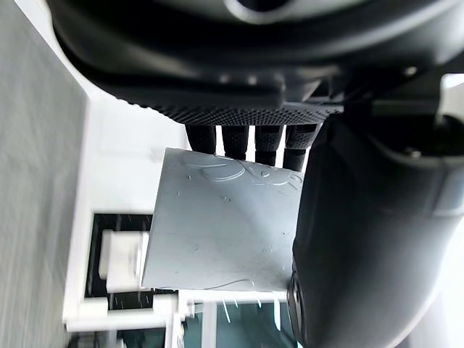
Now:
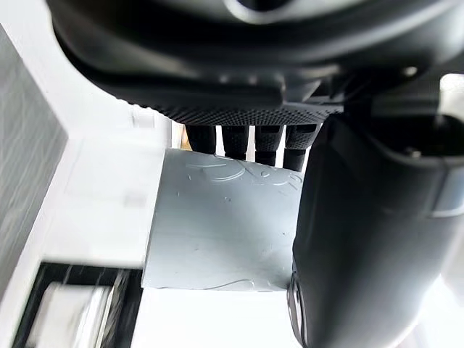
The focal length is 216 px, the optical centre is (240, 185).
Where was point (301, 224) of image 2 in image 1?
on the gripper
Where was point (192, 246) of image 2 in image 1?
moved
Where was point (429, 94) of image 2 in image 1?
on the gripper
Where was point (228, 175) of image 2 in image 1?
moved
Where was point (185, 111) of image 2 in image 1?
on the gripper
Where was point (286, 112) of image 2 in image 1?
on the gripper
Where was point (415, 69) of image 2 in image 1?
on the gripper
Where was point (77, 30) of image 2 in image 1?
on the gripper
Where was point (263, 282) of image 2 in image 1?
moved
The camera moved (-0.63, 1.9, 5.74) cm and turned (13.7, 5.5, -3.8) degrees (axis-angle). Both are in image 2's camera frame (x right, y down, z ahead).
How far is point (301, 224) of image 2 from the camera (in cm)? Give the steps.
In image 1: it moves with the camera, so can't triangulate
Depth by eye: about 7.4 cm
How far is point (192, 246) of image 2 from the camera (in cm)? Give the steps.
In image 1: it moved, so can't triangulate
Depth by eye: about 9.2 cm
